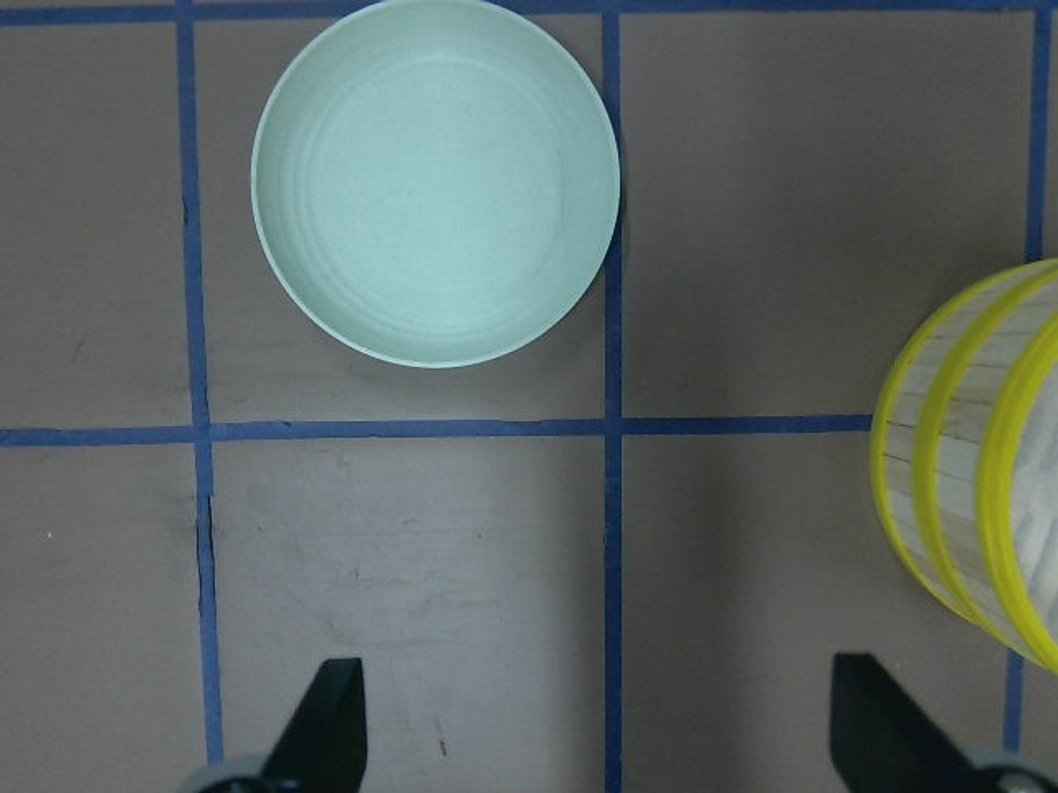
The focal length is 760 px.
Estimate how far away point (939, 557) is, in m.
0.379
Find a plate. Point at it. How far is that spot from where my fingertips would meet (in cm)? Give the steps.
Where the fingertips would meet: pixel (592, 673), depth: about 16.0 cm
Plate: pixel (435, 174), depth: about 43.7 cm
Ahead = object depth - fingertip depth = 43.7 - 16.0 = 27.7 cm
Right of the fingertips: about -6.9 cm
Down from the fingertips: about -18.5 cm
Distance = sqrt(ahead^2 + right^2 + down^2) = sqrt(27.7^2 + (-6.9)^2 + (-18.5)^2) = 34.0 cm
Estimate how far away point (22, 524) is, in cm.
45.6
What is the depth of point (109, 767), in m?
0.467
